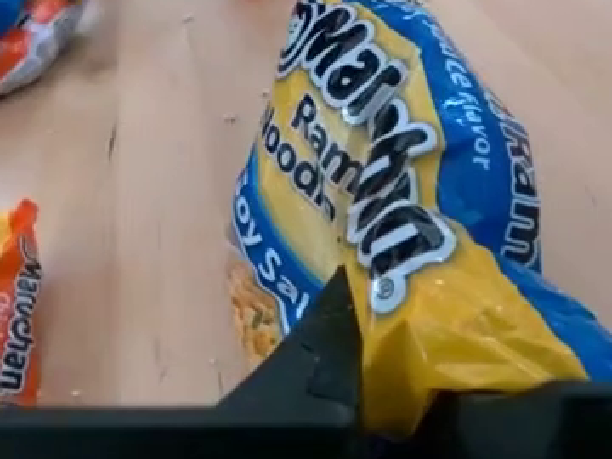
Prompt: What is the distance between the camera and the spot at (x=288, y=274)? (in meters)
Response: Roughly 0.124 meters

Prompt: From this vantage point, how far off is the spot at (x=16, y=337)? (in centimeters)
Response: Roughly 19.7 centimeters

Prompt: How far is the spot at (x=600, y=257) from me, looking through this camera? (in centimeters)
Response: Roughly 15.9 centimeters

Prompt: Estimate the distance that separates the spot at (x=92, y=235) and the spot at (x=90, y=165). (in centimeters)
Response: Roughly 5.1 centimeters

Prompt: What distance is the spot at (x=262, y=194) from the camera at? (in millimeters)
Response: Roughly 135 millimeters

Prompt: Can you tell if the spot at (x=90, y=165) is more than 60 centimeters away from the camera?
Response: No

